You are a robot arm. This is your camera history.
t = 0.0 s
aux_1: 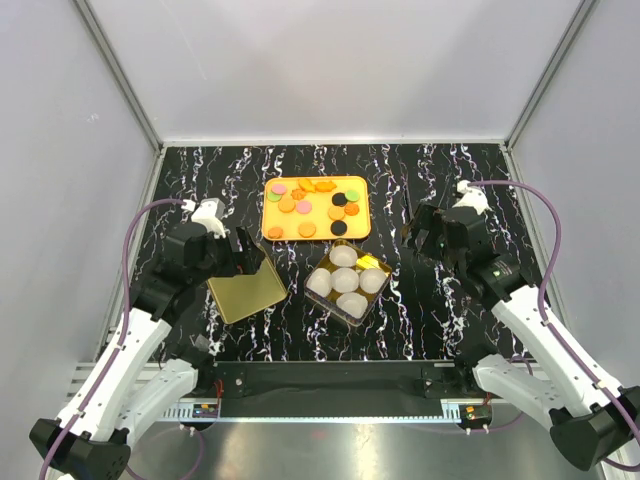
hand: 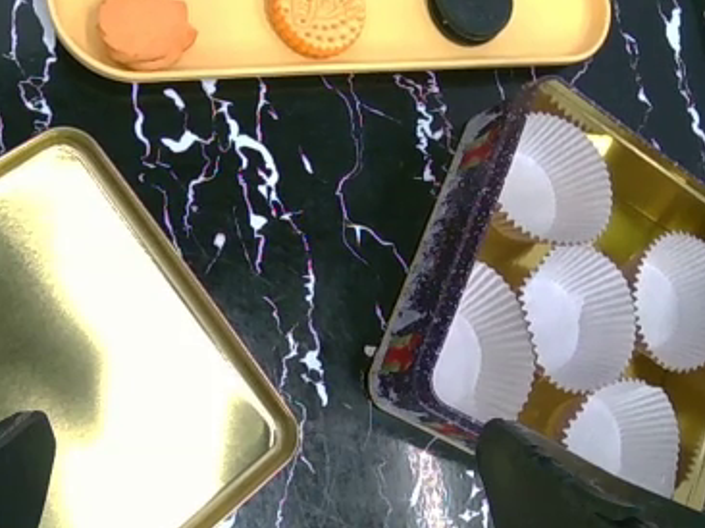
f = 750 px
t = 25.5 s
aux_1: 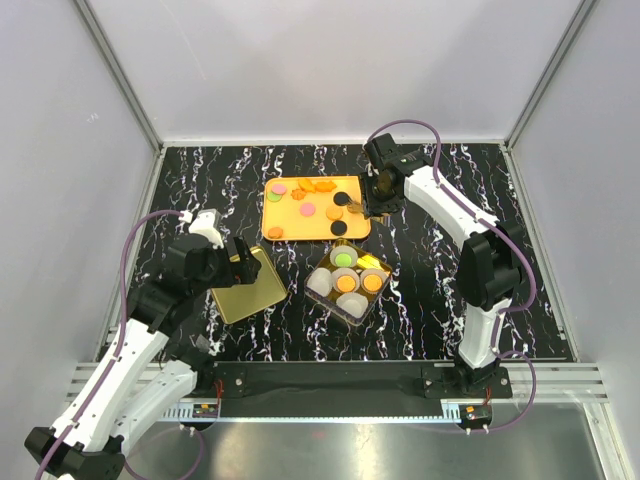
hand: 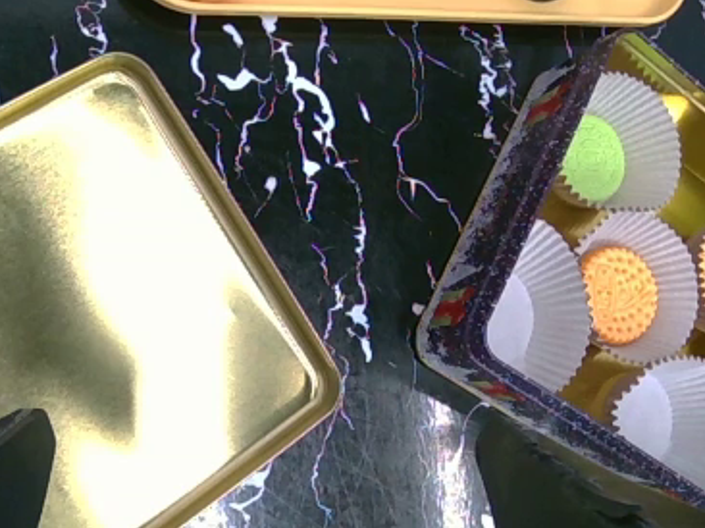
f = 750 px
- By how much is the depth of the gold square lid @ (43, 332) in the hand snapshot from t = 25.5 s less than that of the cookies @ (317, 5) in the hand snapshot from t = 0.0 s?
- 5.6 centimetres
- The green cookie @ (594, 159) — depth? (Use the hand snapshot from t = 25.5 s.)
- about 37.2 centimetres
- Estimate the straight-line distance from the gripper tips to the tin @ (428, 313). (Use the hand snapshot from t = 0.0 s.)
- about 20.1 centimetres
